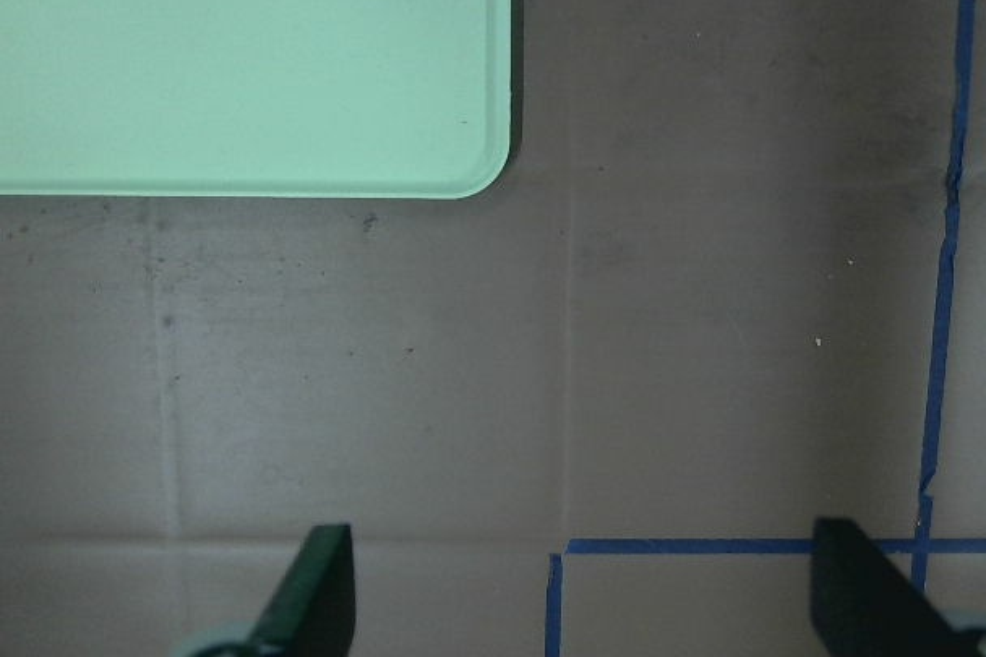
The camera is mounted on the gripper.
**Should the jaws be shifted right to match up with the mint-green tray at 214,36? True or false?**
False

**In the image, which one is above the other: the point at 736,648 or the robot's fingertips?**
The robot's fingertips.

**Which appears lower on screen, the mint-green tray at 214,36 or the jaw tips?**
The jaw tips.

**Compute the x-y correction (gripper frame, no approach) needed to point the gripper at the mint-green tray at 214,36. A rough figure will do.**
Left by 19 centimetres, up by 16 centimetres.

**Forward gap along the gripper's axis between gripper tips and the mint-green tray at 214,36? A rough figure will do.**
Approx. 29 centimetres.

